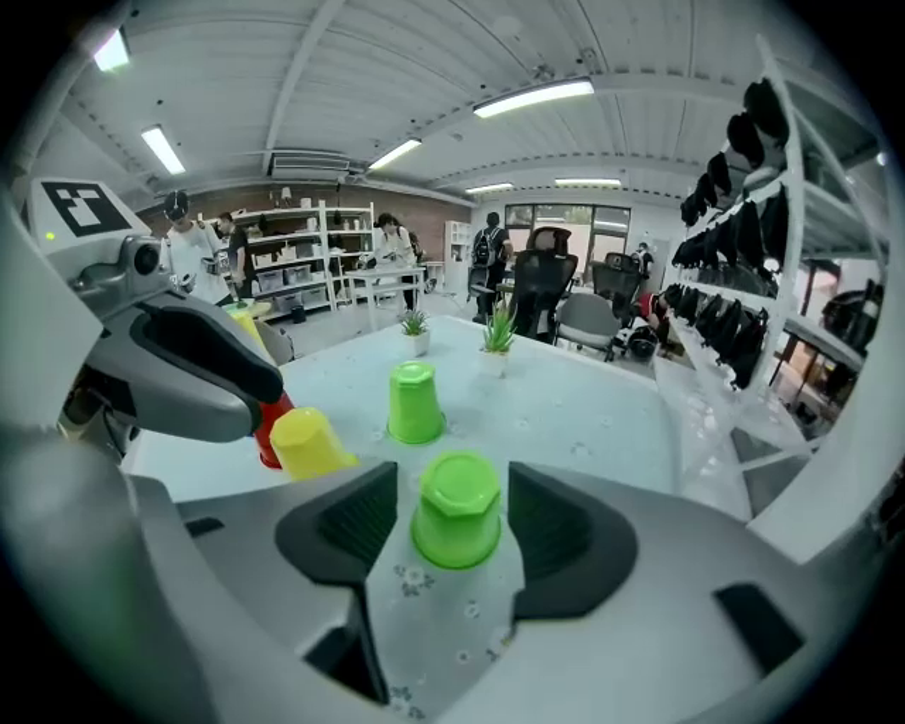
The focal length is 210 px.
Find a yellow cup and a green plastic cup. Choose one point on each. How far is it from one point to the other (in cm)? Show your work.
Yellow cup: at (308, 451), depth ≈ 13.6 cm
Green plastic cup: at (416, 419), depth ≈ 22.2 cm
Gap in the image plane ≈ 7.0 cm
Depth gap = 22.2 - 13.6 = 8.6 cm
Total distance = sqrt(gap in the image plane^2 + depth gap^2) = sqrt(7.0^2 + 8.6^2) = 11.1 cm
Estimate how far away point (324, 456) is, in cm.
14.6
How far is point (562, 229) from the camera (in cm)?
104.2
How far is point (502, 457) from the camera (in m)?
0.217
